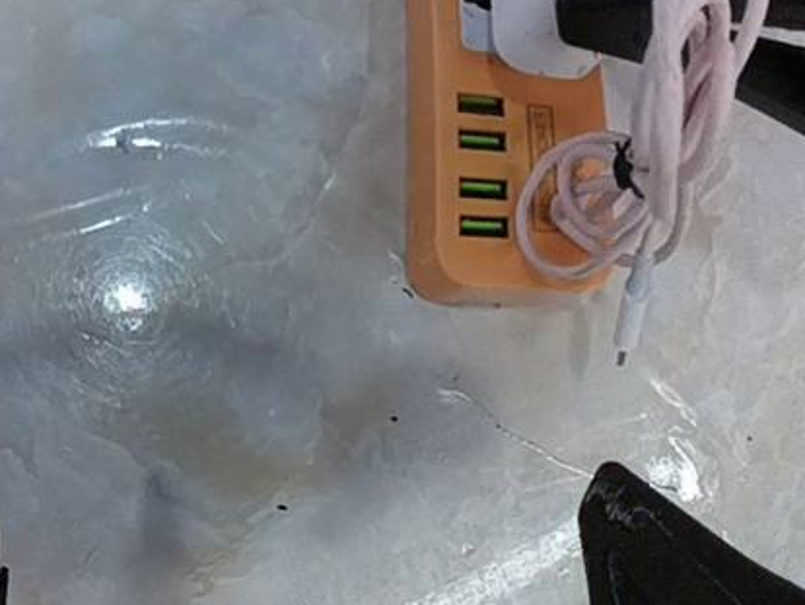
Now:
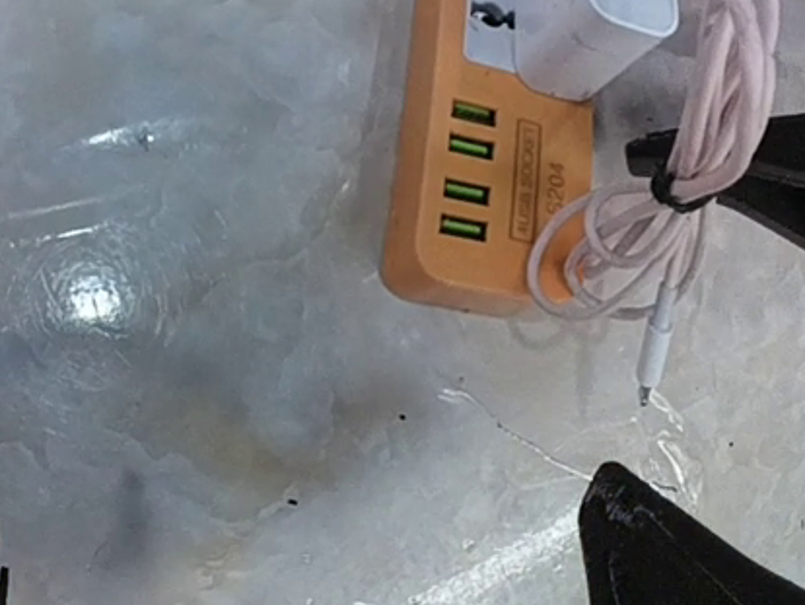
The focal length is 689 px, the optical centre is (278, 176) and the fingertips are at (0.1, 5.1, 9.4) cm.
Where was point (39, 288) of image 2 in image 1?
[24, 296]
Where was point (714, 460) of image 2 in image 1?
[731, 456]
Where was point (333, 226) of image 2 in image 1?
[318, 223]
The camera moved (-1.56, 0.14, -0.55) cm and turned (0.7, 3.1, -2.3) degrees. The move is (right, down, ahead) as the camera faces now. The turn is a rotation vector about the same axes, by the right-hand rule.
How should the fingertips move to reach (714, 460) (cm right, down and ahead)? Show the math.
Same point in image 1: (731, 456)
Lens distortion: large, but it has little effect on this depth
With the camera's turn undone = (731, 456) rotated by (-0.7, -3.1, 2.3) degrees = (670, 473)
Parallax in x = 670 - 714 = -44 px
Pixels from centre = 670 - 278 = 392 px
Depth = (focal length * move right - pixels from centre * move ahead) / parallax = (689 * (-1.56) - 392 * (-0.55)) / (-44) = (-1074.84 - (-215.6)) / (-44) = -859.24 / (-44) = 19.5 cm
Right of the camera ≈ 15.5 cm
Down from the camera ≈ 10.1 cm
From the fingertips = (right, down, depth) - fingertips = (15.5, 10.1, 19.5) - (0.1, 5.1, 9.4) = (15.4, 5.0, 10.1) cm
Between the fingers? no
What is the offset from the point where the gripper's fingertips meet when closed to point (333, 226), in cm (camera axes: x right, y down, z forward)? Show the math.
Same point in image 1: (318, 223)
Lens distortion: small
With the camera's turn undone = (318, 223) rotated by (-0.7, -3.1, 2.3) degrees = (279, 232)
Parallax in x = 279 - 333 = -54 px
Pixels from centre = 279 - 278 = 1 px
Depth = (focal length * move right - pixels from centre * move ahead) / parallax = (689 * (-1.56) - 1 * (-0.55)) / (-54) = (-1074.84 - (-0.55)) / (-54) = -1074.29 / (-54) = 19.9 cm
Right of the camera = (x - centre x) * depth / focal length = (333 - 278) * 19.9 / 689 = 1.6 cm
Down from the camera = (y - centre y) * depth / focal length = (226 - 176) * 19.9 / 689 = 1.4 cm
From the fingertips = (right, down, depth) - fingertips = (1.6, 1.4, 19.9) - (0.1, 5.1, 9.4) = (1.5, -3.7, 10.5) cm
Between the fingers? no
